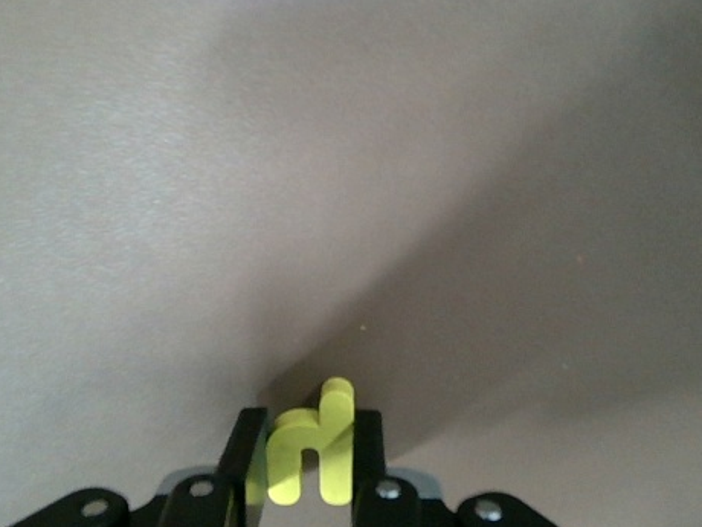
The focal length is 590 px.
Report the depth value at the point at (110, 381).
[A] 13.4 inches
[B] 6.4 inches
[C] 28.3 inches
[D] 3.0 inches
B
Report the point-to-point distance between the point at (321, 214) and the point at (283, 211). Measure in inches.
0.4 inches.
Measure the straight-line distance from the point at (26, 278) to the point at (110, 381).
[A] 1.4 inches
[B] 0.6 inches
A
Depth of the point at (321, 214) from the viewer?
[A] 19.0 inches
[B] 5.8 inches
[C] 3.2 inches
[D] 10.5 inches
B
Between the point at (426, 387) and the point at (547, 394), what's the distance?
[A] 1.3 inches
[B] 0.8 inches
A
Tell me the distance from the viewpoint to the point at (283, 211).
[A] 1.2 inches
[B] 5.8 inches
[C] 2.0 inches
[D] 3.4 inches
B
